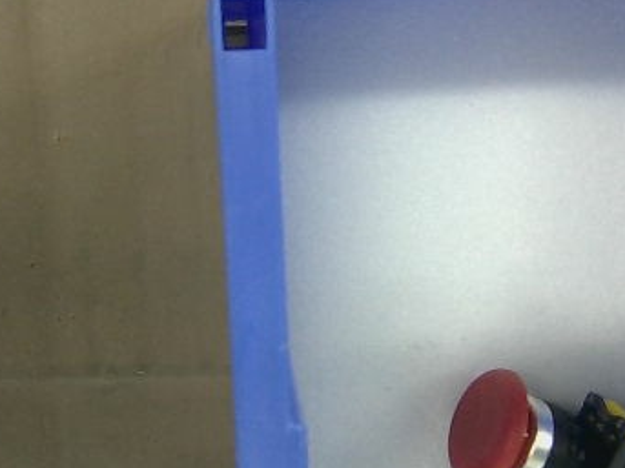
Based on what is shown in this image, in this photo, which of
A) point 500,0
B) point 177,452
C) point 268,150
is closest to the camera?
point 268,150

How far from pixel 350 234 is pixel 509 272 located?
5.5 cm

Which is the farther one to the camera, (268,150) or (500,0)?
(500,0)

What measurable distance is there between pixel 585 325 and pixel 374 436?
0.266 feet

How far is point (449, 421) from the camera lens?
30.0cm

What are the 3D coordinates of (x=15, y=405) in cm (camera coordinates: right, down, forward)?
(-11.0, 6.4, 30.2)

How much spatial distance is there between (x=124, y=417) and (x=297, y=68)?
0.142m

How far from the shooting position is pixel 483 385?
0.285 metres

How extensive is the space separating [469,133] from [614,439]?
104mm

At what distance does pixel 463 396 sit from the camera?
29.3cm

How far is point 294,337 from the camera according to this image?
11.38 inches

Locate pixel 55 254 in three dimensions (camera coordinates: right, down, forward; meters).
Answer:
(-0.091, 0.007, 0.293)

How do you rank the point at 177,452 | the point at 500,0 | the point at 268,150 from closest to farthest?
the point at 268,150, the point at 500,0, the point at 177,452

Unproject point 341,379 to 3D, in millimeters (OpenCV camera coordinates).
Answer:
(10, 50, 294)

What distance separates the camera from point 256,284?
165 mm

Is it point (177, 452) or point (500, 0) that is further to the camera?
point (177, 452)

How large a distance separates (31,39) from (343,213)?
12.1 centimetres

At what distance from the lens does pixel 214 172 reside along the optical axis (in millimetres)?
293

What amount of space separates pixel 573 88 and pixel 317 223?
3.66 inches

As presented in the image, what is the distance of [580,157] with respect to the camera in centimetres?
28.8

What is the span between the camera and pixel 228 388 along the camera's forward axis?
0.309 m

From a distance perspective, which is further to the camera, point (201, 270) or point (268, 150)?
point (201, 270)

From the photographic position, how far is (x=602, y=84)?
28.5cm
